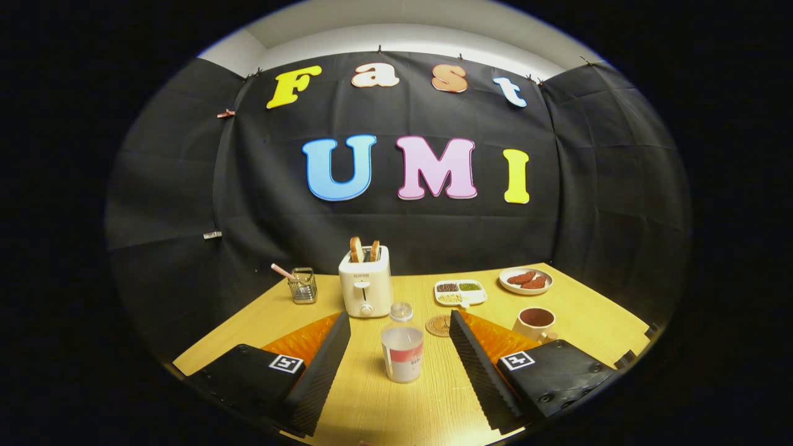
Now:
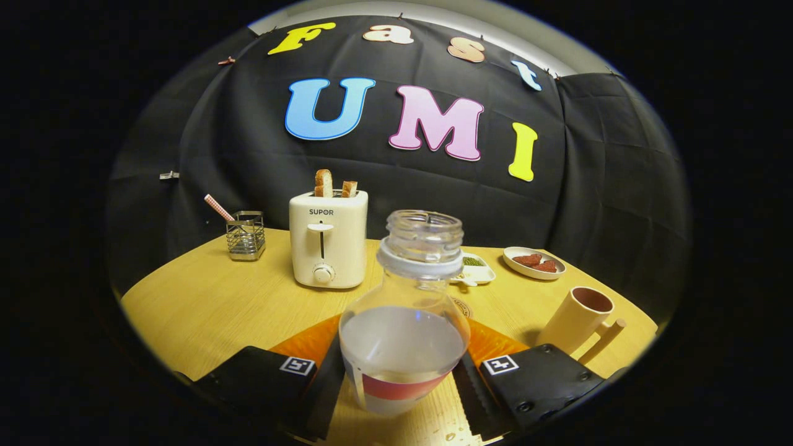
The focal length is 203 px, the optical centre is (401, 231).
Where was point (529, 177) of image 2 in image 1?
[525, 199]
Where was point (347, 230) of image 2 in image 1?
[379, 281]
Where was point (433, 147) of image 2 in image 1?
[435, 193]
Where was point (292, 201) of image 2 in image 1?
[340, 268]
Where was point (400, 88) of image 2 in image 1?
[398, 140]
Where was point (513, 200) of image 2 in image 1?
[512, 223]
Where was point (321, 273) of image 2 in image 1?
[365, 309]
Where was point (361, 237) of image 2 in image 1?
[388, 283]
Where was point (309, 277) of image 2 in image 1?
[357, 312]
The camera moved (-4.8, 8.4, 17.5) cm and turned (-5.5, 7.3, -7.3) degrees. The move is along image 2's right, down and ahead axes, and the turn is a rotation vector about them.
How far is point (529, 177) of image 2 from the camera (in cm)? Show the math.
Same point in image 1: (525, 199)
Lens distortion: too large to triangulate
Estimated depth: about 78.2 cm
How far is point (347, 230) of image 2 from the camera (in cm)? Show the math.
Same point in image 1: (379, 281)
Lens distortion: too large to triangulate
Estimated depth: about 27.9 cm
